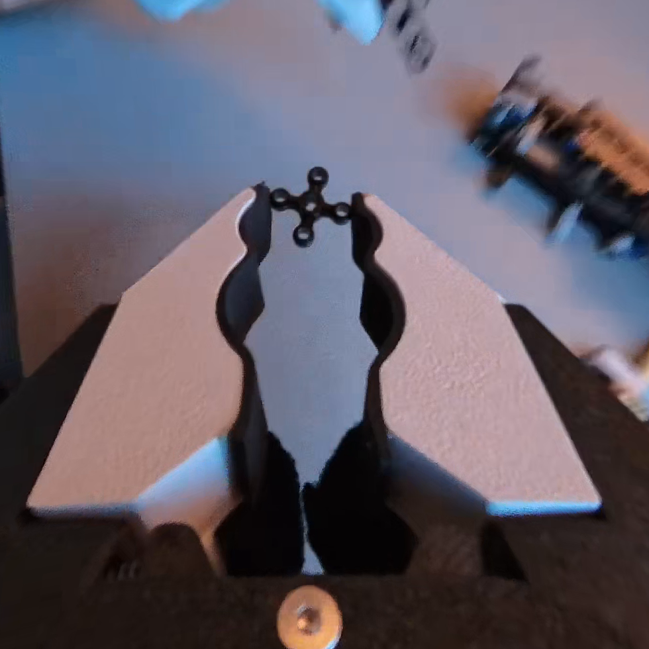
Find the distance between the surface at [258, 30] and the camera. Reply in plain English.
Looking through the camera, the surface at [258, 30] is about 22 centimetres away.
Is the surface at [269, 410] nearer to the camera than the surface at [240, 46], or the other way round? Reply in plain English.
Of the surface at [240, 46] and the surface at [269, 410], the lower depth value goes to the surface at [269, 410].
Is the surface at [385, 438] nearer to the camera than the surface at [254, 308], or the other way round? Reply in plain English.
Of the surface at [254, 308] and the surface at [385, 438], nearest the camera position is the surface at [385, 438].
